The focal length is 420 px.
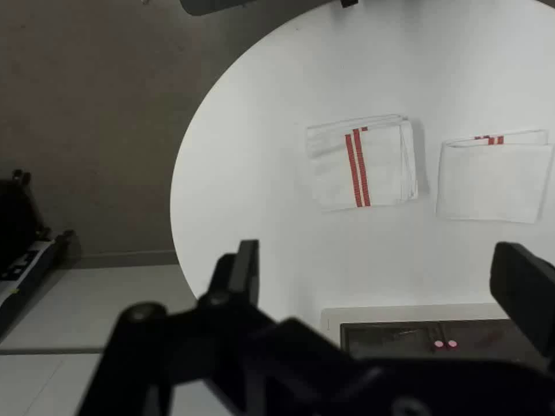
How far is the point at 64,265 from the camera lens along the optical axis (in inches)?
79.19

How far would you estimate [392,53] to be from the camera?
0.651 m

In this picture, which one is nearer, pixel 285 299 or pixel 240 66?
pixel 240 66

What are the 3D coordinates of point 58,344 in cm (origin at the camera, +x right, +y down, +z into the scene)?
(-76.2, 47.6, 151.2)

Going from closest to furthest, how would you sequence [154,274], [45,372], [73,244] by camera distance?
[45,372], [154,274], [73,244]

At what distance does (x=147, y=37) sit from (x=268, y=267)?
1006 mm

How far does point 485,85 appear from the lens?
65.3cm

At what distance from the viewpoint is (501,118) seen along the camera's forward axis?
0.674 metres

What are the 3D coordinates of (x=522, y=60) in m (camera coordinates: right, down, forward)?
(0.371, -0.223, 0.629)

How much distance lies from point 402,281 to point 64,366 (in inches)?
45.45

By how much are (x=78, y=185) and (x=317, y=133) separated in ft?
4.752

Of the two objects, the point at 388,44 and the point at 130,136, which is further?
the point at 130,136

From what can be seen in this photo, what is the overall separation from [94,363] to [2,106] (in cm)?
105.8

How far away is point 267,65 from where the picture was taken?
2.251 feet

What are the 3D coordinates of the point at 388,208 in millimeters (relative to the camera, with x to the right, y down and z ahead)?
(208, 2, 782)

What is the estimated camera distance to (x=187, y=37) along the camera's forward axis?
4.742ft

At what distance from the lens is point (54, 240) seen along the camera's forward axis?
201.1cm

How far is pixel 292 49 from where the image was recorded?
0.669m

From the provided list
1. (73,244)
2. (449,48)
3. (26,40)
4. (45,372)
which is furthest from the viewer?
(73,244)

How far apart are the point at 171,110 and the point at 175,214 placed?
856 mm

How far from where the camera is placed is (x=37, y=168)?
1824 millimetres

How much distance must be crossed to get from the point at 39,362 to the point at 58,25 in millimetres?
1144

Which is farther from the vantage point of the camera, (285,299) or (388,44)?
(285,299)
